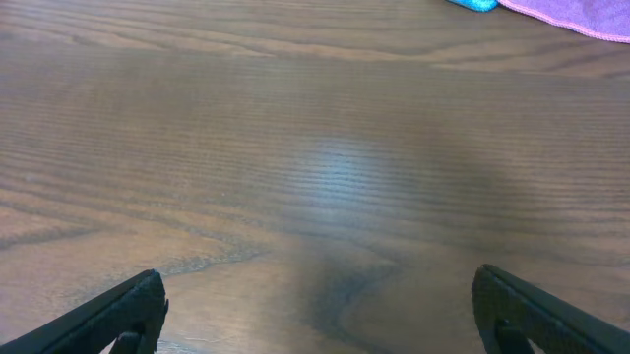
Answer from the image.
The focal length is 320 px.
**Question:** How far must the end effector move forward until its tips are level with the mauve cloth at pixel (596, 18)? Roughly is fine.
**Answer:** 25 cm

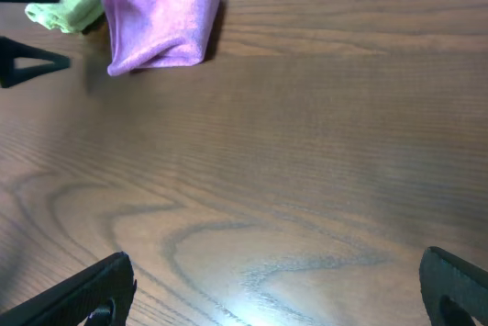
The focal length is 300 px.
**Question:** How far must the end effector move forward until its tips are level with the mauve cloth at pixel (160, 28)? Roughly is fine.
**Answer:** 32 cm

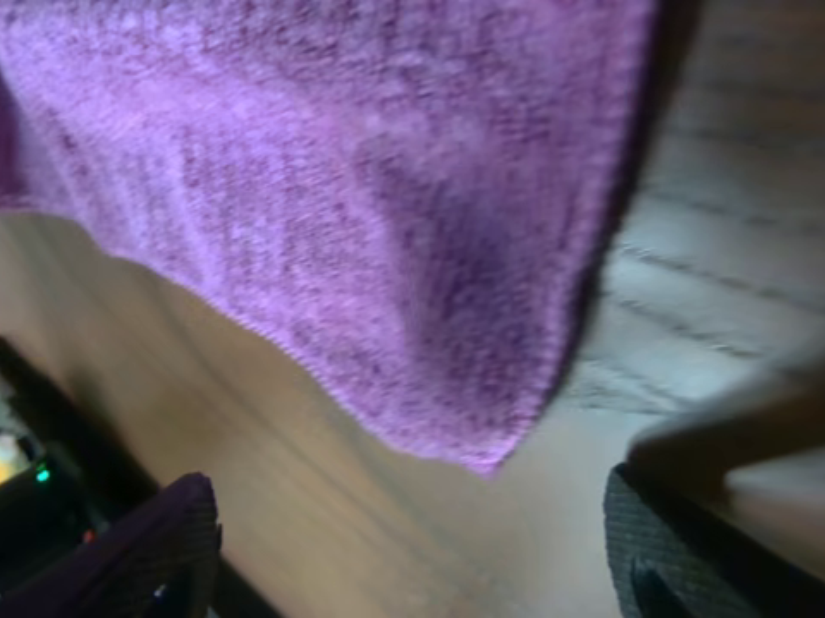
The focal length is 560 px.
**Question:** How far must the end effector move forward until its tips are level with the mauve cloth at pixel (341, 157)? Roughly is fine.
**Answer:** 3 cm

